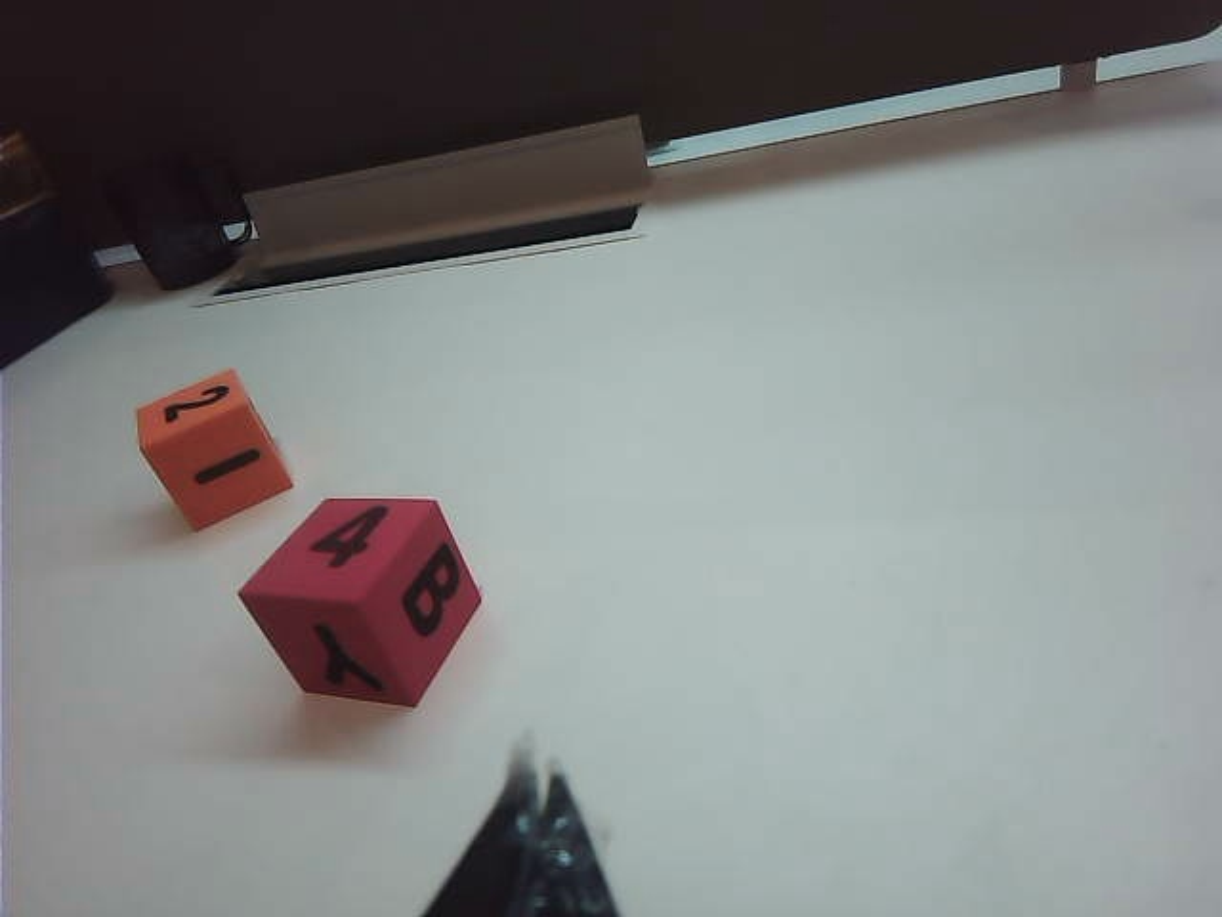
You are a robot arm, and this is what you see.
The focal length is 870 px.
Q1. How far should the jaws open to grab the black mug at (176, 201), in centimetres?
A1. 9.9 centimetres.

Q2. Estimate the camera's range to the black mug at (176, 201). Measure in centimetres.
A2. 75.9 centimetres.

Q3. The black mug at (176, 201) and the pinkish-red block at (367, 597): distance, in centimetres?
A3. 63.2 centimetres.

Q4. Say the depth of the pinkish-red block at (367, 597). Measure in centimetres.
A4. 27.4 centimetres.

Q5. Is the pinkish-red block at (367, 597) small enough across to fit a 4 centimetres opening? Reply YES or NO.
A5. NO.

